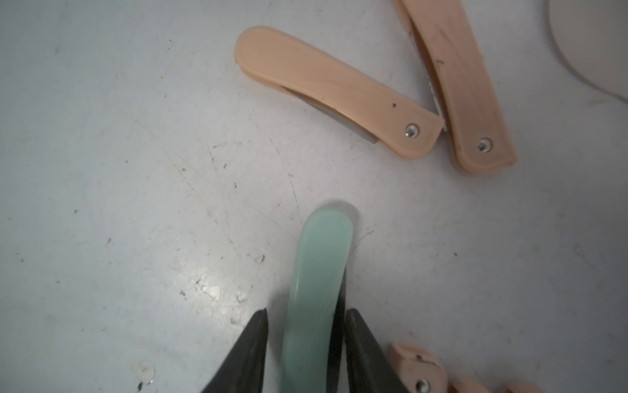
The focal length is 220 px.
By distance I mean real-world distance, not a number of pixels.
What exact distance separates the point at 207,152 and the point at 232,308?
70 mm

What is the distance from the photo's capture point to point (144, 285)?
10.5 centimetres

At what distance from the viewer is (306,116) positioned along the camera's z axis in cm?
10.6

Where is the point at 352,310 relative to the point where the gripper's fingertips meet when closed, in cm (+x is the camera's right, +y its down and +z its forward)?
(1.8, -0.7, -0.4)

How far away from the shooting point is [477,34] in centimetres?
10.3

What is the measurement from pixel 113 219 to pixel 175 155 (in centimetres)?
4.3

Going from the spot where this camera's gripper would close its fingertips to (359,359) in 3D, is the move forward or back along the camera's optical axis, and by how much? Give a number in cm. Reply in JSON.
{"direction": "back", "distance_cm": 2.4}

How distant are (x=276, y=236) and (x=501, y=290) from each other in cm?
9.8

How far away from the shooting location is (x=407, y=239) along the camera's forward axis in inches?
3.80

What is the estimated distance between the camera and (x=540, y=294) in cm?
9.0

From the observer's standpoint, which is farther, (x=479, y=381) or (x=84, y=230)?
(x=84, y=230)

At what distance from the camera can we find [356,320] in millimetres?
85

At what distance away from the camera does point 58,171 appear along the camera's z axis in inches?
4.52

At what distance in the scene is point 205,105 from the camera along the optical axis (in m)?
0.11

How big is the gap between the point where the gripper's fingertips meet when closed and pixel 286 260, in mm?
26

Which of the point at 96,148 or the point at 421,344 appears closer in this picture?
the point at 421,344

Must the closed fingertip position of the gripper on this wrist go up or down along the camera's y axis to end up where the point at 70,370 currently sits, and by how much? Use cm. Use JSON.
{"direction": "down", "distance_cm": 2.6}

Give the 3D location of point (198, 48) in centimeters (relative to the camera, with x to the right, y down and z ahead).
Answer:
(-5.6, -7.2, 11.5)

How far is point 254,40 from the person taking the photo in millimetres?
104

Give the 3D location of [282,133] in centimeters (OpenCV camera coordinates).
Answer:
(-1.1, -2.8, 10.6)

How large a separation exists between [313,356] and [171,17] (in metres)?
0.17

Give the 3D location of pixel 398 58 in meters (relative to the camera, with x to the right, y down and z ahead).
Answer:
(0.045, -0.062, 0.105)

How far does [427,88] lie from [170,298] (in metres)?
0.15
